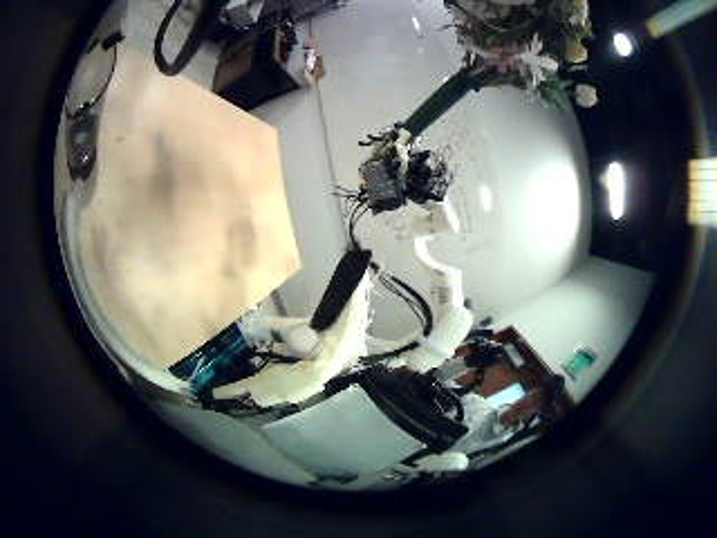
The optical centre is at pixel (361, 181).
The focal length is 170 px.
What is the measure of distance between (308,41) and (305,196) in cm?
160.0

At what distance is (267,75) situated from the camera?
1.10 metres

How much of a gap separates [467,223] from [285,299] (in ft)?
5.42

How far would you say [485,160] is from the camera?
1110mm

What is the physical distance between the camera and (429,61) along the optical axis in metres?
1.22

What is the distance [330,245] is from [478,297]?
4.260 ft

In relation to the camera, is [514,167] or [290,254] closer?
[290,254]

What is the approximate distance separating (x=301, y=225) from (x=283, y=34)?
1658 mm

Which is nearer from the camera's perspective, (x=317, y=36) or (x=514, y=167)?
(x=514, y=167)

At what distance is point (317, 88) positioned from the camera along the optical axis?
4.425 feet

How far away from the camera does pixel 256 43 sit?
3.355ft

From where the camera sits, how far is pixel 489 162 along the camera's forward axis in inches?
43.42

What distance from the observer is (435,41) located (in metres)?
1.23

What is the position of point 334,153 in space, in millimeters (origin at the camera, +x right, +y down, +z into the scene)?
(-201, -220, 1281)

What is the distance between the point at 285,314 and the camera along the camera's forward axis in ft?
4.08

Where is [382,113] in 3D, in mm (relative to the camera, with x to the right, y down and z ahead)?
(161, -533, 1250)

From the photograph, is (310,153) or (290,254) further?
(310,153)
